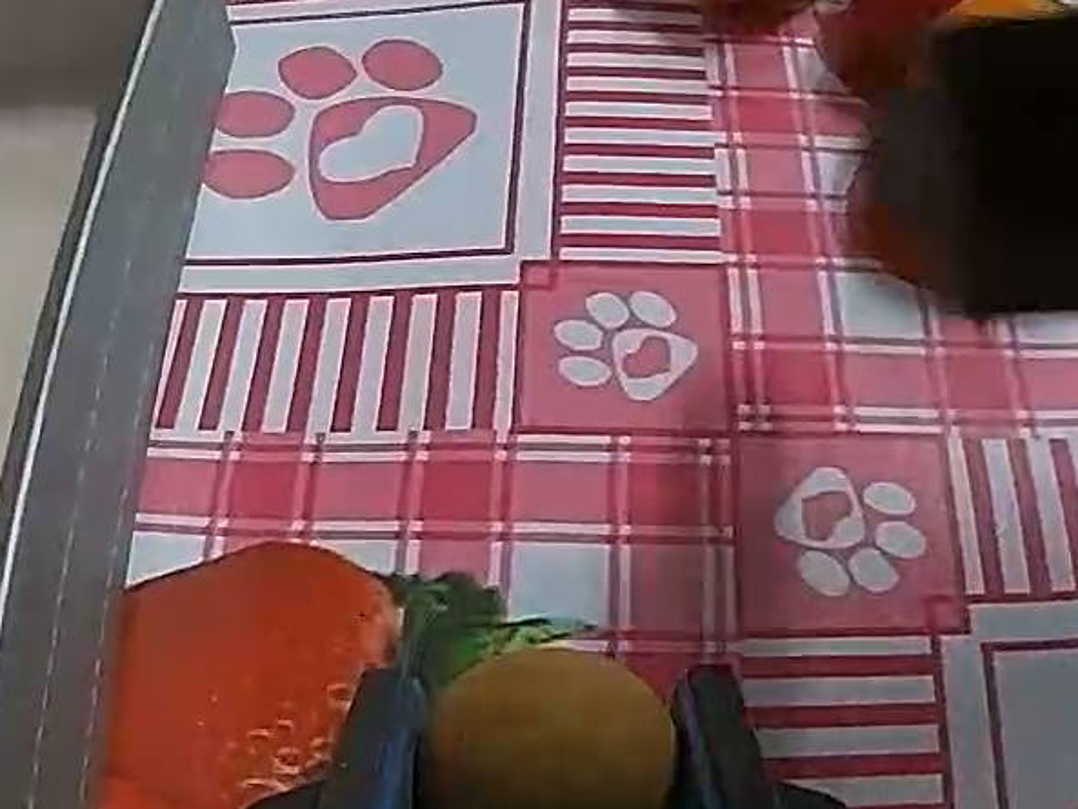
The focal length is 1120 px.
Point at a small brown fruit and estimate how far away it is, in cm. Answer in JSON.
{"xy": [544, 780], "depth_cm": 10.2}
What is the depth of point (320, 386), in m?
0.156
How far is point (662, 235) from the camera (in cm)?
16.6
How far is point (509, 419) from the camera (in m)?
0.150
